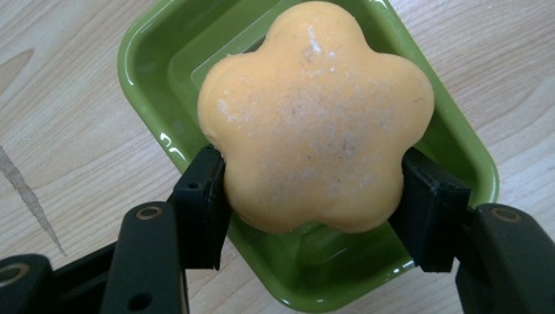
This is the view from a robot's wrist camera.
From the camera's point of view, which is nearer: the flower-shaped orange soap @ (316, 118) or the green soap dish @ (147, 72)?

The flower-shaped orange soap

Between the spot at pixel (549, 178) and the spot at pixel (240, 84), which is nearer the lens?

The spot at pixel (240, 84)

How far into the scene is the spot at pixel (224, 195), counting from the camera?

8.4 cm

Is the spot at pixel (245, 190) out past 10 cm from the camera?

Nope

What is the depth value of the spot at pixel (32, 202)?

15.6 cm

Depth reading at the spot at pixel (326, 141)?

7.4 cm

